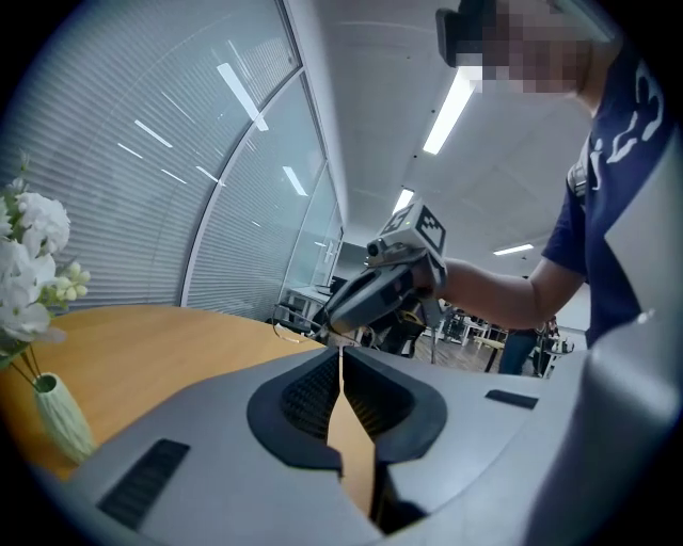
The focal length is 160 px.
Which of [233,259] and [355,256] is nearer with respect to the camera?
[233,259]

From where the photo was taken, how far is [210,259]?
69.9cm

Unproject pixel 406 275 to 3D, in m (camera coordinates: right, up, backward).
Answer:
(0.071, -0.005, -0.164)

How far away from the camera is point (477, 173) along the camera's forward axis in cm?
220.9

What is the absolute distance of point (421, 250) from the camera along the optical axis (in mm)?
167

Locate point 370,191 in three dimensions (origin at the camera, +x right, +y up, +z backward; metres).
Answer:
(0.765, 1.961, -3.708)

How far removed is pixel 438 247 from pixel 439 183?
12.600ft

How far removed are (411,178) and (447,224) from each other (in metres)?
2.163

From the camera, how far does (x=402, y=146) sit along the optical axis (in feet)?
7.452

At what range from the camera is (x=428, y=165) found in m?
2.530

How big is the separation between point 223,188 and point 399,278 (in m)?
0.883

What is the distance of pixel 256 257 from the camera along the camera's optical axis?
1093mm

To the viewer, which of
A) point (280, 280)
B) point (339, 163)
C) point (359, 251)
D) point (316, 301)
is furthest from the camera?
point (359, 251)

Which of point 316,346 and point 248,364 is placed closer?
point 248,364

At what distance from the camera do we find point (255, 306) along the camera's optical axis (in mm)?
1244

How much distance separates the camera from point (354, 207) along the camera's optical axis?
4.402m

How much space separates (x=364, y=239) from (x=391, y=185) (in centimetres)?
166.5
